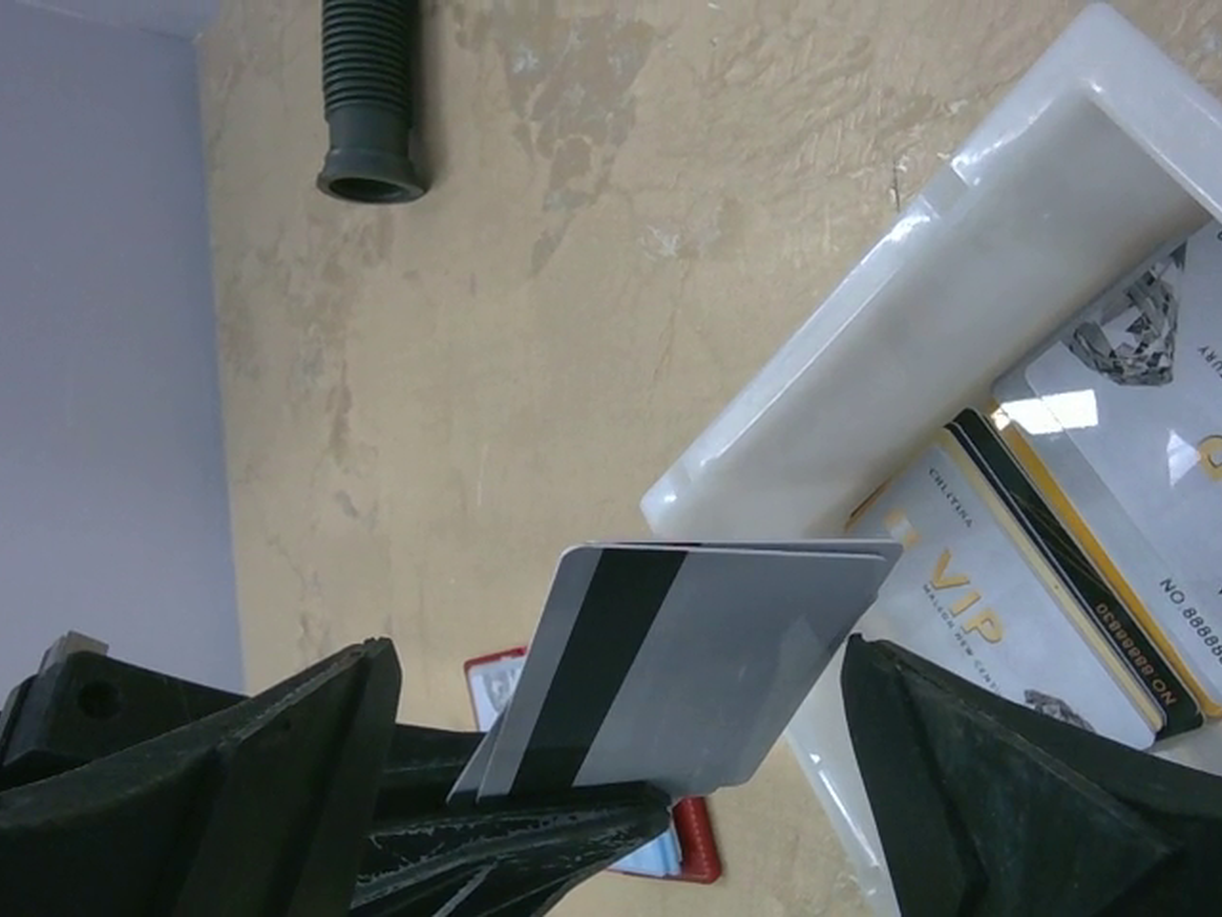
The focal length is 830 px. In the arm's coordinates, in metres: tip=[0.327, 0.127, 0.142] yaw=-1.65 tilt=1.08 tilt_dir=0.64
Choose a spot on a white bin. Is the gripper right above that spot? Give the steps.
White bin: pixel (1102, 161)
Going straight down, the gripper lands at: (621, 617)
Gap right in the picture ≈ 0.052 m
Gap up in the picture ≈ 0.080 m
Picture right, in the arm's axes = (cos(yaw), sin(yaw)) = (cos(-1.65), sin(-1.65)) = (-0.079, -0.997)
Picture up, in the arm's axes = (-sin(yaw), cos(yaw)) = (0.997, -0.079)
Move = gap right · picture right + gap up · picture up = 0.052 · (-0.079, -0.997) + 0.080 · (0.997, -0.079) = (0.076, -0.058) m
Target = tip + move = (0.327, 0.127) + (0.076, -0.058) = (0.403, 0.069) m
Distance to move = √(0.076² + (-0.058)²) = 0.096 m
Lined up (within 0.02 m)? 0.096 ≥ 0.02, so no
